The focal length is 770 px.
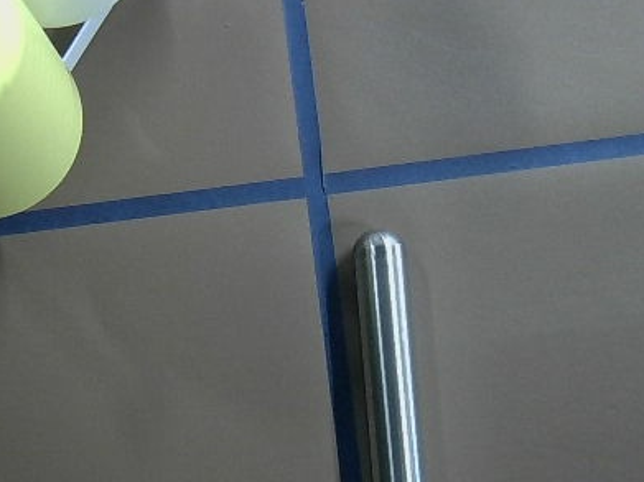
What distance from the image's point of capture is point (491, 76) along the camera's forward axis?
14.47 inches

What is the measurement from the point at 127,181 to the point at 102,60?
0.06 metres

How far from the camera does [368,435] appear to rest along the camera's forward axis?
1.157 feet

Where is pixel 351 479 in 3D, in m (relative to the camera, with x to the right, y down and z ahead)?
(0.014, 0.111, 0.352)

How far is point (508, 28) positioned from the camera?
369 millimetres

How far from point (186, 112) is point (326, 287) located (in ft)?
0.34

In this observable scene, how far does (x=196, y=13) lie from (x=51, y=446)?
0.21 metres

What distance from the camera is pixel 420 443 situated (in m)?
0.35

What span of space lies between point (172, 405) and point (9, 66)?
190 mm

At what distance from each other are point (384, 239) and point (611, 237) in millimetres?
108

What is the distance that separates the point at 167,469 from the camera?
0.34 meters

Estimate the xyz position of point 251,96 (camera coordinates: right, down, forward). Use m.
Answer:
(-0.033, -0.067, 0.358)

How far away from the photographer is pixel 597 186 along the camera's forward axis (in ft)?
1.21

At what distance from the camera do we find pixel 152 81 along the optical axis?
355mm

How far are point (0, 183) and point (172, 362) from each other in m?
0.14

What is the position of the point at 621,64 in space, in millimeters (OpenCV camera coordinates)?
(137, -80, 373)

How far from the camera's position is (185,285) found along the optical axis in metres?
0.35

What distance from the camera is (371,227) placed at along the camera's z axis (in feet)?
1.18

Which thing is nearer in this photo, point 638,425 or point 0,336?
point 0,336
